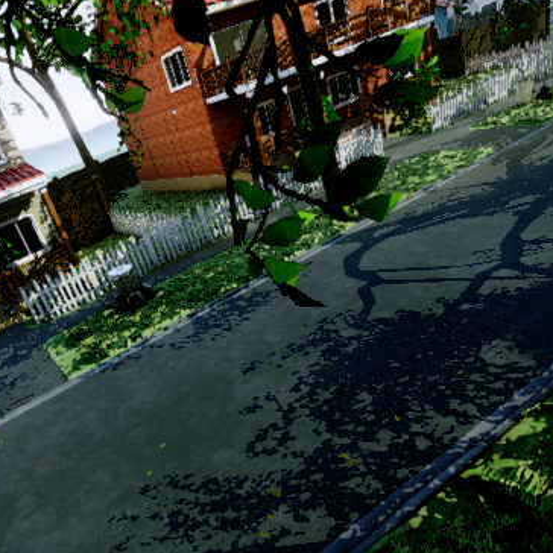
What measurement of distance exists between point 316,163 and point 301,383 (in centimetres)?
649

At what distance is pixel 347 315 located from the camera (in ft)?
30.0

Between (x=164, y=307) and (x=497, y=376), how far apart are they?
7.45m

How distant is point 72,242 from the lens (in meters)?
20.0

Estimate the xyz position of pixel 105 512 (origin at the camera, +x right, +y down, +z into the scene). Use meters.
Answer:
(-2.20, 3.05, 5.63)

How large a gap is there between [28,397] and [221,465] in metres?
5.48

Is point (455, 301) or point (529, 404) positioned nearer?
point (529, 404)

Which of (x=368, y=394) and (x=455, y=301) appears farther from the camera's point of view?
(x=455, y=301)

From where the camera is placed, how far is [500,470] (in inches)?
202

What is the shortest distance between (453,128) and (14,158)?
16227mm

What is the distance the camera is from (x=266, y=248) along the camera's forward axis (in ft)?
45.8

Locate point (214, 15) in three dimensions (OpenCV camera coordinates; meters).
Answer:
(-2.64, -9.98, 21.06)

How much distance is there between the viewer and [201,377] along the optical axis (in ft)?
27.2

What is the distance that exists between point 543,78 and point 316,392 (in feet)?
76.6

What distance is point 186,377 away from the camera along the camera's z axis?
8432 mm

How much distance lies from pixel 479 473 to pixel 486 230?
7.03 metres

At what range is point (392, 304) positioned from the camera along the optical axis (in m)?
9.11

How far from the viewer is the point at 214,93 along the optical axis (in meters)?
21.4

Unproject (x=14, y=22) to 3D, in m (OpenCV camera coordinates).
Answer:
(-2.67, -2.52, 5.06)

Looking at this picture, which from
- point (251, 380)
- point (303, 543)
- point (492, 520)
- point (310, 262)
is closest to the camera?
point (492, 520)

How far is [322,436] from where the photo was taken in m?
6.17

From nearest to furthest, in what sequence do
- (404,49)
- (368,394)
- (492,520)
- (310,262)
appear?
(404,49)
(492,520)
(368,394)
(310,262)
